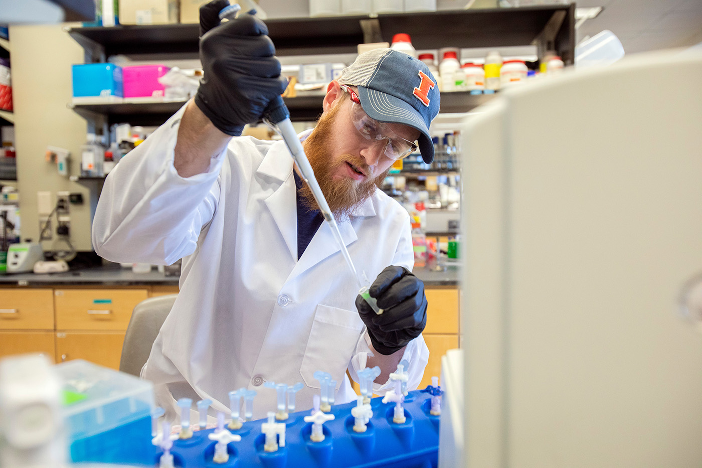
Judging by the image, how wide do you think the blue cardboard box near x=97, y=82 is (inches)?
roughly 5.0 in

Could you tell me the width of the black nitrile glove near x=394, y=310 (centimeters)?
roughly 9.4 cm

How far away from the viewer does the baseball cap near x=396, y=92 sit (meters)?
roughly 0.818 m

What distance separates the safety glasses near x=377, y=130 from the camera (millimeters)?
roughly 828 mm

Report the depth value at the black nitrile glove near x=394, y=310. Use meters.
roughly 0.685 m

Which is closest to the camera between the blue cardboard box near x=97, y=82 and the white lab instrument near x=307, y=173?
the white lab instrument

